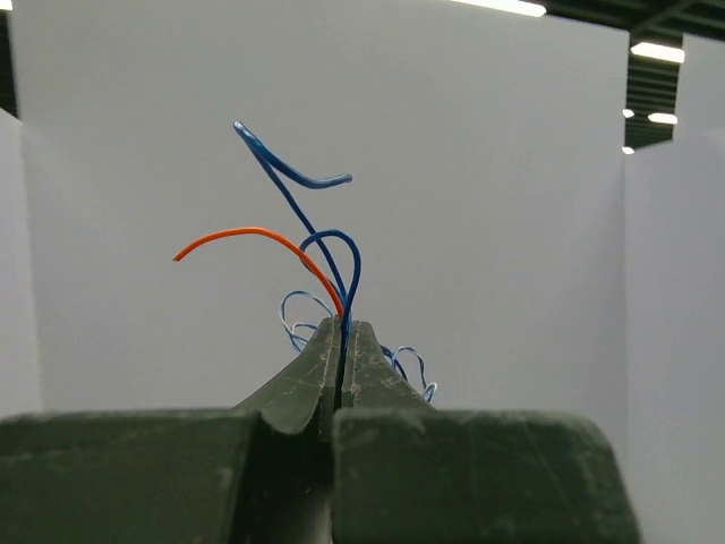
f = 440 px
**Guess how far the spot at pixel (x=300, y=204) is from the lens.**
about 76.8 centimetres

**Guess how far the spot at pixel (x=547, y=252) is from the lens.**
about 93.2 centimetres

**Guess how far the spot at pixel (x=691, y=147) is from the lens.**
about 87.3 centimetres

